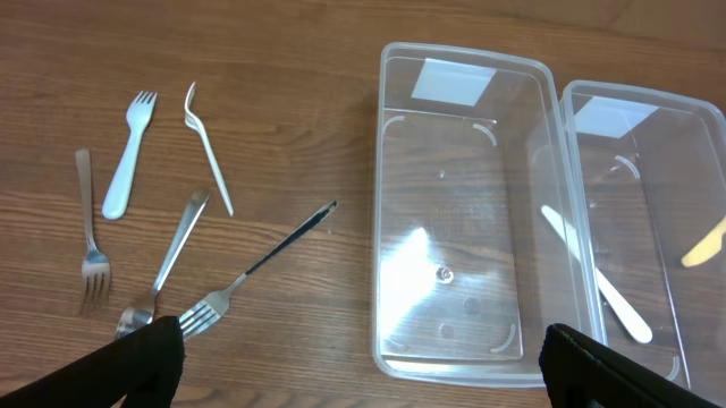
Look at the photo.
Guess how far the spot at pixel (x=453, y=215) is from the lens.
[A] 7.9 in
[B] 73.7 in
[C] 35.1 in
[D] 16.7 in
[D]
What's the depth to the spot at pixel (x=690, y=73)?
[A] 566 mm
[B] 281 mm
[A]
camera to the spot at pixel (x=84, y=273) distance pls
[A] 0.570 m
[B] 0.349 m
[B]
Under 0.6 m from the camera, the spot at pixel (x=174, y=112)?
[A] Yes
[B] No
[A]
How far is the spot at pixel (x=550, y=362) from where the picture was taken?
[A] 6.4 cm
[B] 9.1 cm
[B]
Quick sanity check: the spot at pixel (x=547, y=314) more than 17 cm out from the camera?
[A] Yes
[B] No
[A]
